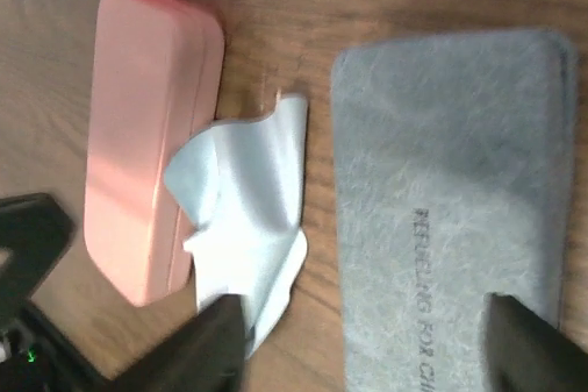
the pink case at <158, 45> depth along approach from the fingertips: 12.8 centimeters
the pink case at <158, 45> alignment move from the tool axis: 9.2 centimeters left, then 3.2 centimeters up
